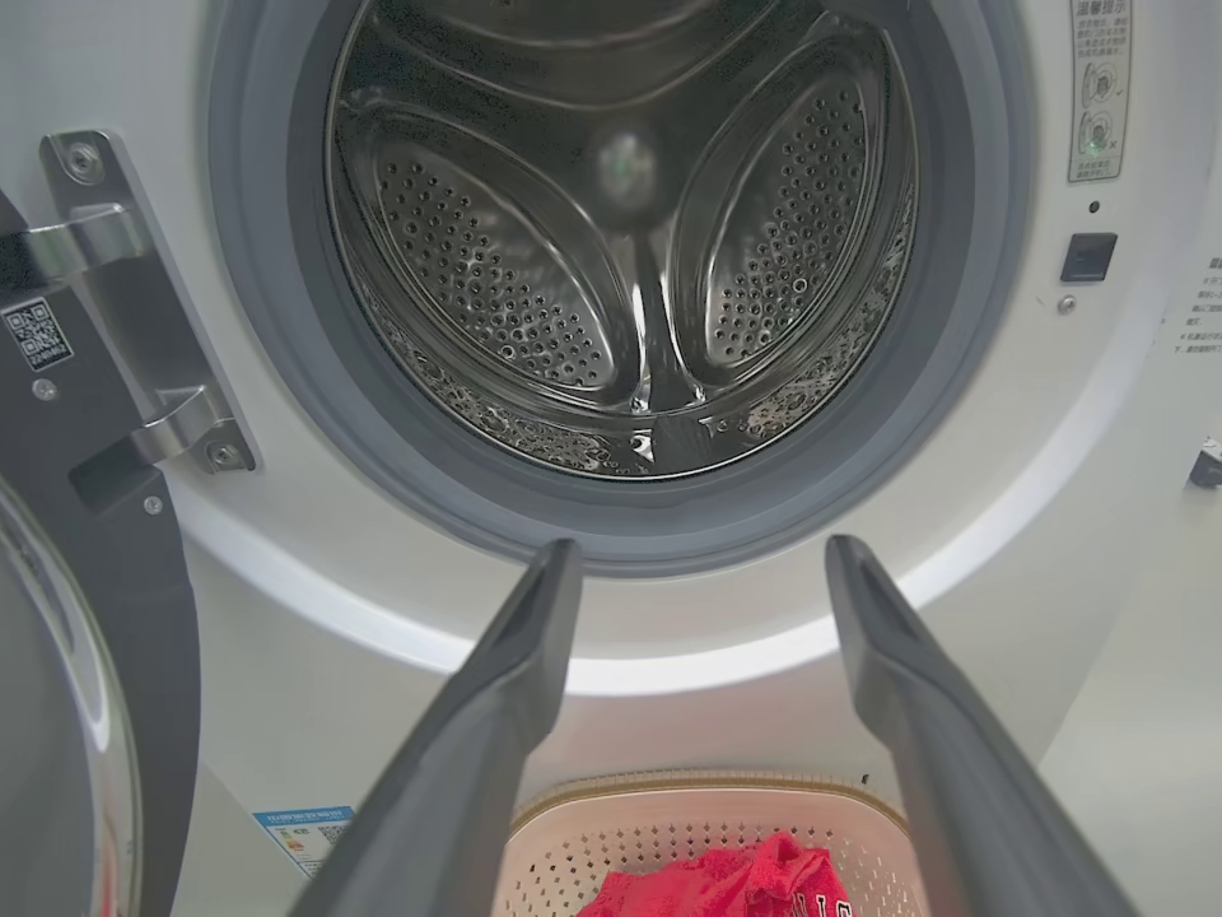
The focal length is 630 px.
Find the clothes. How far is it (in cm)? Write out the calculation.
Pixel: (732, 883)
Edge pixels: (609, 873), (836, 873)
Size in the image = 836 - 609 = 227 px
Actual size ≈ 12.3 cm
Distance from the camera = focal length × actual size / size in the image = 630 × 12.3 / 227 = 34.1 cm
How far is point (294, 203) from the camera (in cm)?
21.1
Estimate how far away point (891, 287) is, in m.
0.269
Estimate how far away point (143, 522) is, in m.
0.208
